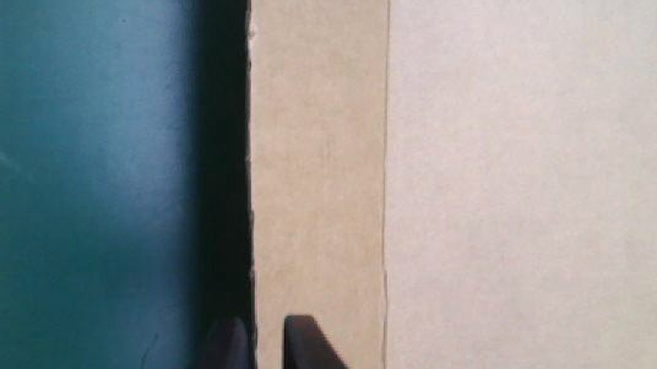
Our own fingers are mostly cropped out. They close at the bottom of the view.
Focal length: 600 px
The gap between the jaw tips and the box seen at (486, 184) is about 19.1 cm.
